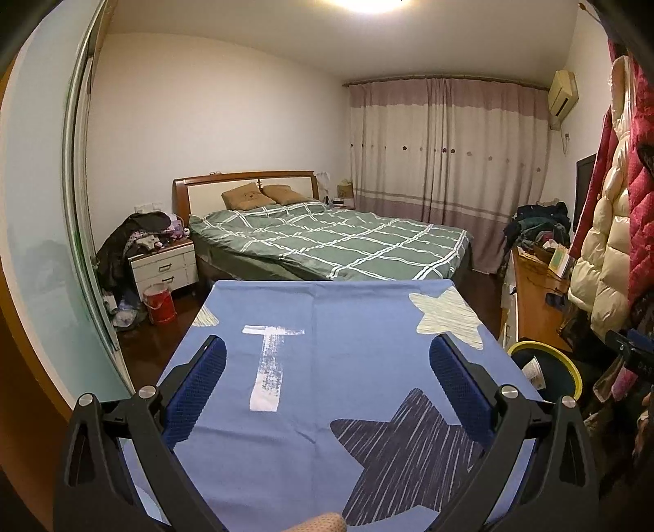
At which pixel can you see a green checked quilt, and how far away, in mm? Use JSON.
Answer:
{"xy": [348, 242], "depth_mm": 1683}

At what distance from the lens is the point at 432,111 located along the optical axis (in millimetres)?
2566

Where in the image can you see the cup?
[536, 370]

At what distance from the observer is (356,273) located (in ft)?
3.76

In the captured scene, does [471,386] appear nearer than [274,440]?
Yes

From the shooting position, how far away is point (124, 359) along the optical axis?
121.7 cm

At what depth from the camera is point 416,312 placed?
1.734 ft

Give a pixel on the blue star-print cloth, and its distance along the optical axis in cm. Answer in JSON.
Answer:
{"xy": [348, 352], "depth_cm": 41.3}

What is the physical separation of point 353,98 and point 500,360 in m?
3.97

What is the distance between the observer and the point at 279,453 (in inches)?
9.08

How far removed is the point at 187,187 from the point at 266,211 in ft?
2.68

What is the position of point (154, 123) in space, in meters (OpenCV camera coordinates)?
(-1.551, -1.336, 1.615)

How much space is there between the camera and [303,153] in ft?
10.06

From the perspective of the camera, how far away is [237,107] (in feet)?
7.20

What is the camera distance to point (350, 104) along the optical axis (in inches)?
128.18

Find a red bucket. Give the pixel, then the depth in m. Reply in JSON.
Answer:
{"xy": [160, 305], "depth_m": 1.588}

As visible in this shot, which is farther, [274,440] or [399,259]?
[399,259]

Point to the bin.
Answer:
(570, 367)

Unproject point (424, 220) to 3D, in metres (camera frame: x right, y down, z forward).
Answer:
(1.308, -0.653, 3.084)

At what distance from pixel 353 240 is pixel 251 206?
3.846 feet

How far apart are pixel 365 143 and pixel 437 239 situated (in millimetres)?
2218

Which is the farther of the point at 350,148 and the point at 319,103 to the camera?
the point at 350,148
